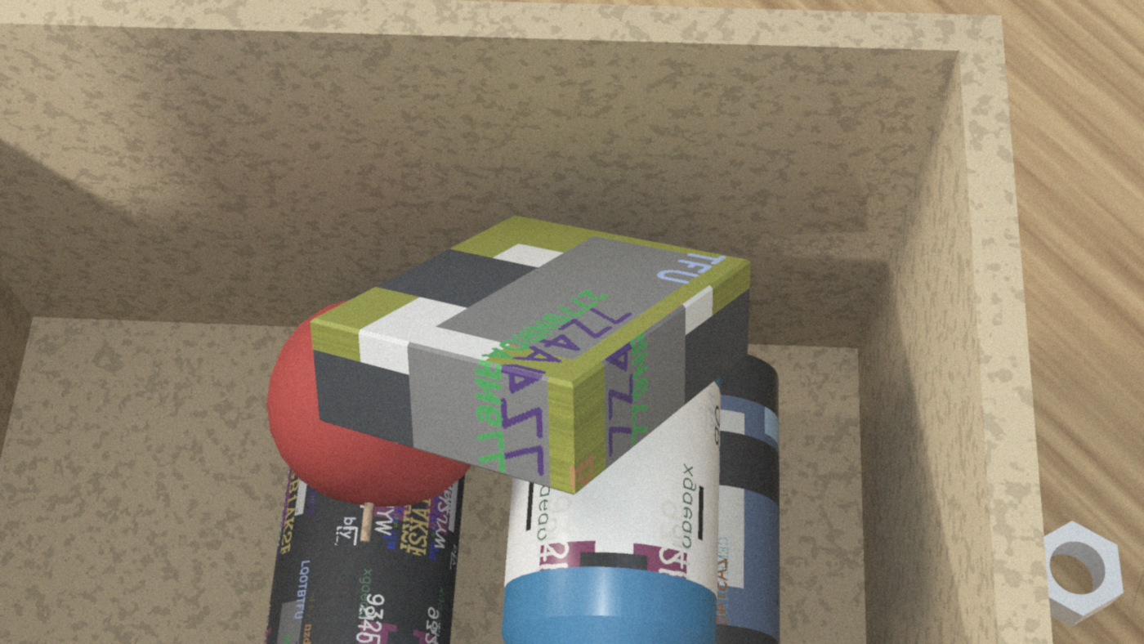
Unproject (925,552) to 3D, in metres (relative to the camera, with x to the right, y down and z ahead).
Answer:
(0.087, 0.057, 0.375)

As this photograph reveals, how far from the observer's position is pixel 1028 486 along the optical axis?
311 millimetres

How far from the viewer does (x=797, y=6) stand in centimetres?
57.2

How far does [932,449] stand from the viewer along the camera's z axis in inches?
14.61

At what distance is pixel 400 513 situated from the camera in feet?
1.425

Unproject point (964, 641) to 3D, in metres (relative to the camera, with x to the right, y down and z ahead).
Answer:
(0.084, 0.069, 0.327)

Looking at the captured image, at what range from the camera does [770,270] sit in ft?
1.512

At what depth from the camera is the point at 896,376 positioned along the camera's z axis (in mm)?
427

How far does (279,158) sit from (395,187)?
1.30 inches

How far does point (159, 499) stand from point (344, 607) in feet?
0.335

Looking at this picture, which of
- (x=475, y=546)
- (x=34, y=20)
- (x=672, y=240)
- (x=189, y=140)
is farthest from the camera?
(x=475, y=546)

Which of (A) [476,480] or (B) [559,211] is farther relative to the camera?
(A) [476,480]

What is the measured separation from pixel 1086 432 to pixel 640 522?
187mm

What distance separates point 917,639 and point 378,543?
14.9 centimetres

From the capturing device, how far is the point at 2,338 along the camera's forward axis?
0.496 meters

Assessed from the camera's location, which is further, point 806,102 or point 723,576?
point 723,576

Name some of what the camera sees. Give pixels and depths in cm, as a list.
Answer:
- box [533, 348]: 33.0 cm

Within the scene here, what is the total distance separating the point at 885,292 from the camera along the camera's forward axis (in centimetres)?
45.3
